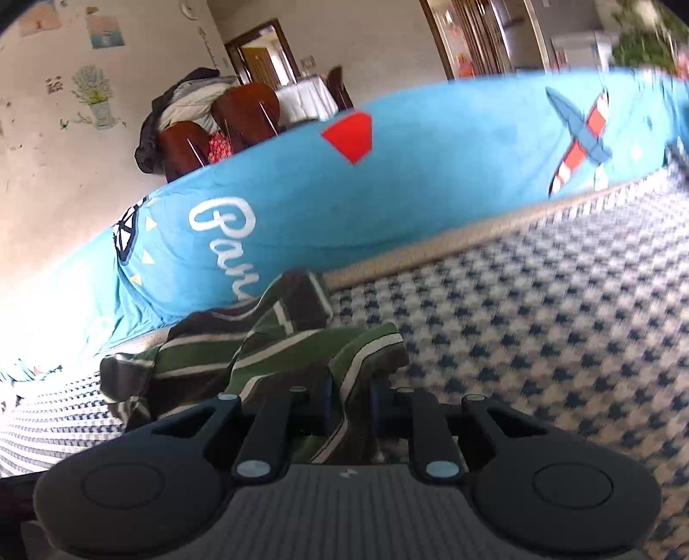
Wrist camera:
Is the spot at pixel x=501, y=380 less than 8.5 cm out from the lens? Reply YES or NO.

NO.

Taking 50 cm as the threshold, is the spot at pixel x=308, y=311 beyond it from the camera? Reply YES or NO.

NO.

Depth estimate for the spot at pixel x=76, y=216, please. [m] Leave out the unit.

1.095

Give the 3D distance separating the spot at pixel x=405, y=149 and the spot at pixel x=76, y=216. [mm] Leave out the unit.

1583

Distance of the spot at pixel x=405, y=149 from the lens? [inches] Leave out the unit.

13.3

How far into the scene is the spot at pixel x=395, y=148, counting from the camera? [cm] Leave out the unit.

33.8

